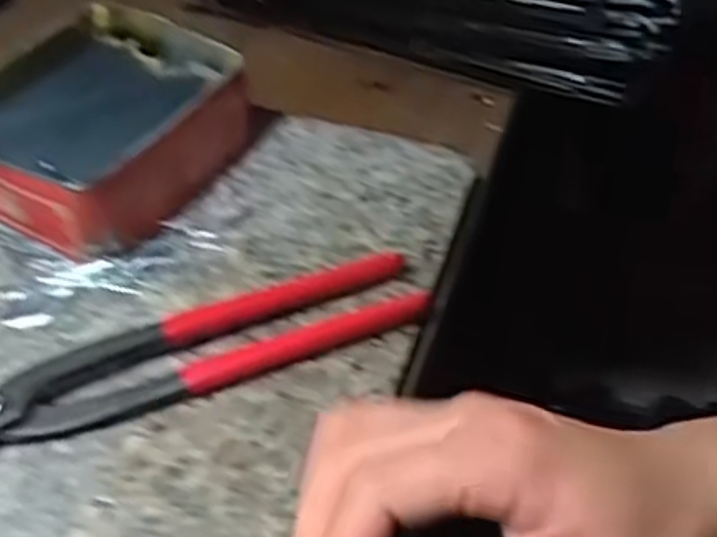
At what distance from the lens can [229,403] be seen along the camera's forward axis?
1.246ft

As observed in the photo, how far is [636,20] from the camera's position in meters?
0.524

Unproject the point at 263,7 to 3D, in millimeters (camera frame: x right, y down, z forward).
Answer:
(-61, -167, 607)

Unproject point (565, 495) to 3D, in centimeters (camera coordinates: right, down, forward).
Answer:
(5.3, 5.8, 24.3)

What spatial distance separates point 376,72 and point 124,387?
27.6 centimetres

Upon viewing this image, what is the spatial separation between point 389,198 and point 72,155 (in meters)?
0.149

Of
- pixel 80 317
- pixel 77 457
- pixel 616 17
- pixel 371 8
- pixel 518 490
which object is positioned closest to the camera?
pixel 518 490

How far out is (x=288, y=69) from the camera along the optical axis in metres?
0.599

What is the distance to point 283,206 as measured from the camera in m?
0.459

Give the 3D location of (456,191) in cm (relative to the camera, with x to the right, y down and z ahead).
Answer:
(4.8, -3.8, 46.5)

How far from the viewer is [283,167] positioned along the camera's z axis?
1.564ft

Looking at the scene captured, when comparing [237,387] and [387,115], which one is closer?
[237,387]

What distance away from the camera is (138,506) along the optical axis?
349mm

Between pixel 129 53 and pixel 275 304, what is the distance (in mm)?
171

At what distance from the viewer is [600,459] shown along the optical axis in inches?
10.00

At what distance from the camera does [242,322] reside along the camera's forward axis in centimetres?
39.9

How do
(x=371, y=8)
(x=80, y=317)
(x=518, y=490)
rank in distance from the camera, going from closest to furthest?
(x=518, y=490)
(x=80, y=317)
(x=371, y=8)

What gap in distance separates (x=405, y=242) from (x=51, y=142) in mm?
169

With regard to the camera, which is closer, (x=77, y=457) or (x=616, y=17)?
(x=77, y=457)

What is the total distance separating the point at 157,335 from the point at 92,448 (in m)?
0.051

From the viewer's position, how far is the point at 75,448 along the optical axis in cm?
36.5

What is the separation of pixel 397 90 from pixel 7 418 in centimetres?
31.3

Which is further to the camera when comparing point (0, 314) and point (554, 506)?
point (0, 314)
